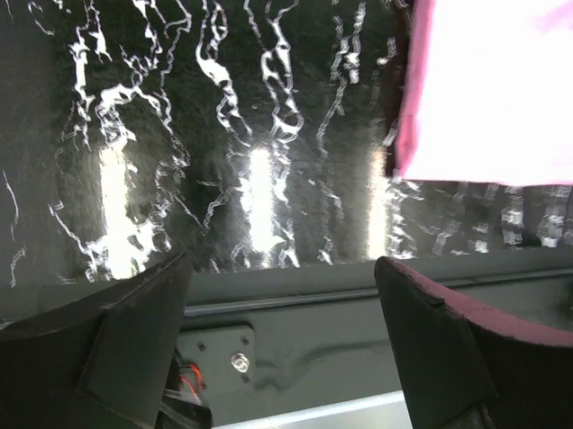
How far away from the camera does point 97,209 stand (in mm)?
285

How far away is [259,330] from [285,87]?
0.752 ft

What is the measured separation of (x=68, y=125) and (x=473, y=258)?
16.63 inches

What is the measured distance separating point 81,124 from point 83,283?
13.0cm

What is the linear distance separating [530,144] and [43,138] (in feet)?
1.475

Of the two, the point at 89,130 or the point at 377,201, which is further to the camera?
the point at 377,201

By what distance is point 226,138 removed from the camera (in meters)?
0.304

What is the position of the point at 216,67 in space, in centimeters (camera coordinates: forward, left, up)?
(29.2, 5.8, 12.3)

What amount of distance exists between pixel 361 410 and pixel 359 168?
272 mm

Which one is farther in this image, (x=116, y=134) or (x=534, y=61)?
(x=534, y=61)

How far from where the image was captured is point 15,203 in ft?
0.881

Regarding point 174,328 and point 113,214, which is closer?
point 174,328

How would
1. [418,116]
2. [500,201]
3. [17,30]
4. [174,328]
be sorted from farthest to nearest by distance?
[500,201] > [418,116] > [17,30] > [174,328]

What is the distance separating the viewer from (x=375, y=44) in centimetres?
32.6

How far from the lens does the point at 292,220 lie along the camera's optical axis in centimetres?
33.3

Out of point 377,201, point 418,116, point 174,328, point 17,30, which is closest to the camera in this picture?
point 174,328

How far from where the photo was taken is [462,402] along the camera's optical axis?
0.076m

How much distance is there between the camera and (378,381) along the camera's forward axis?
38.7cm

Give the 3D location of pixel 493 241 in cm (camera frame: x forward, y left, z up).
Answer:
(40.4, -24.0, -3.2)

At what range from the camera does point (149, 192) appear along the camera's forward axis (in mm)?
294

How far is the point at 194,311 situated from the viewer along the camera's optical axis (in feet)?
1.071

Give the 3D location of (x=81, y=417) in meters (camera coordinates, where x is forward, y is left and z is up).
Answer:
(0.075, 0.044, -0.044)
